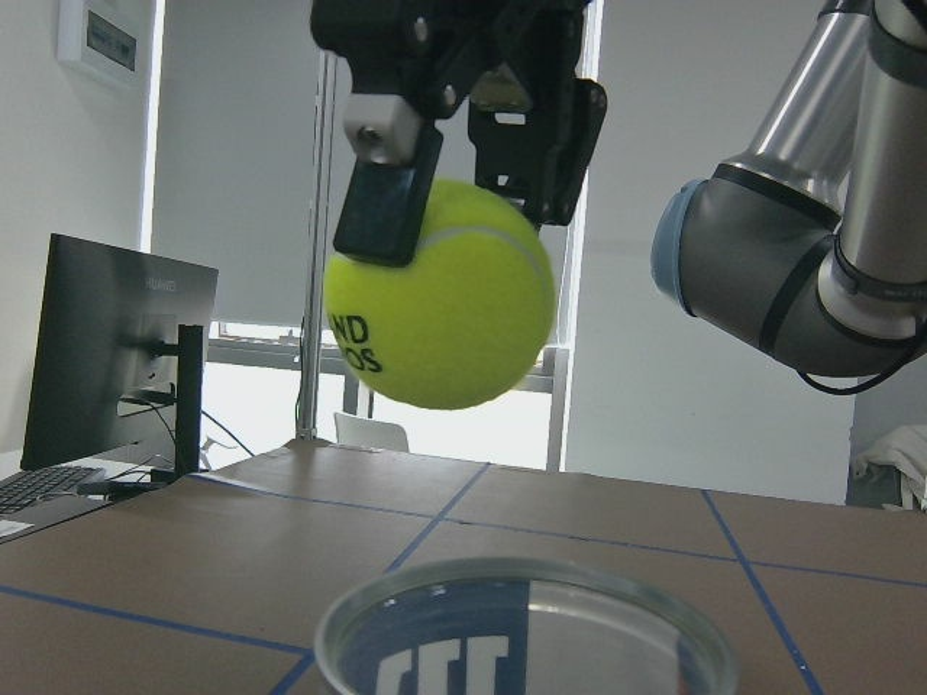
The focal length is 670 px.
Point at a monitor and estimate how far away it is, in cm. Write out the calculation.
Location: (126, 314)
Edges: (111, 451), (136, 251)
Size in the image = √((136 - 111)² + (451 - 251)²) = 202 px
Real size ≈ 31.7 cm
Depth = focal length × real size / size in the image = 670 × 31.7 / 202 = 105.1 cm
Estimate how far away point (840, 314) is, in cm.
39.0
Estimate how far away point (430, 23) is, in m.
0.167
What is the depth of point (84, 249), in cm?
93.2
